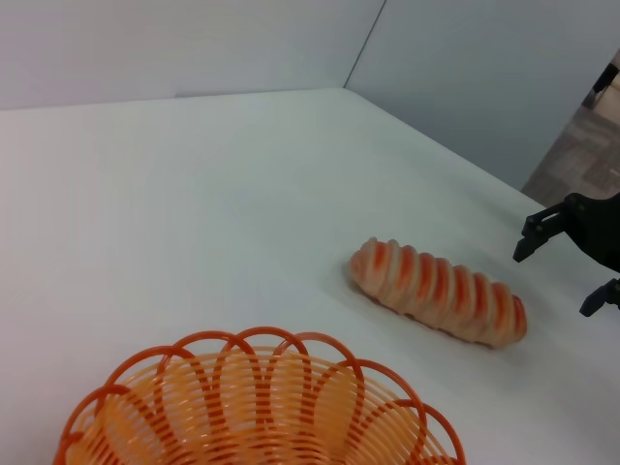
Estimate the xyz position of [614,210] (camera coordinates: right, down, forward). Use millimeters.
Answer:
(257, -20, 492)

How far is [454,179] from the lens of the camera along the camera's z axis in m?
0.80

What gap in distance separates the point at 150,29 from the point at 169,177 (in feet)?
0.50

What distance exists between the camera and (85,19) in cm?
49.3

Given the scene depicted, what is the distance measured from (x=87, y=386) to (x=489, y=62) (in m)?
0.79

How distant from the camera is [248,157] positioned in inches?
23.87

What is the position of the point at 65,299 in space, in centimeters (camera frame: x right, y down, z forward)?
(-14.2, 3.9, 35.6)

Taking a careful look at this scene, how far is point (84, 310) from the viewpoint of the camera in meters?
0.35

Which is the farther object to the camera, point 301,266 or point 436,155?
point 436,155

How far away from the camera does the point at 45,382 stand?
0.997 ft

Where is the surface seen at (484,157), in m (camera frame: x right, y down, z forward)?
(0.296, -0.127, 0.969)

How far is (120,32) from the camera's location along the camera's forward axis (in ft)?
1.74

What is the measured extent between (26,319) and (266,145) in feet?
1.21

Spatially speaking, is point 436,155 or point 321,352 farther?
point 436,155

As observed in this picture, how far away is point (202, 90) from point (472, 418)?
46.0cm

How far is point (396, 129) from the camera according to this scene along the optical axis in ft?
2.94

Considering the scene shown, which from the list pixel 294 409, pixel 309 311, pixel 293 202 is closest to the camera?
pixel 294 409

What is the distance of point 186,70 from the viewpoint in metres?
0.63

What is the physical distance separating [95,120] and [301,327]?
284mm

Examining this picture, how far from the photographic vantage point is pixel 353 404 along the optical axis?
1.057 feet

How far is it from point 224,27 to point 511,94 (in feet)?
1.61

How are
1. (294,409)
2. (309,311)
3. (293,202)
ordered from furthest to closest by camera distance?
1. (293,202)
2. (309,311)
3. (294,409)

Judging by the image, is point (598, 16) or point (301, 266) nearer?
point (301, 266)
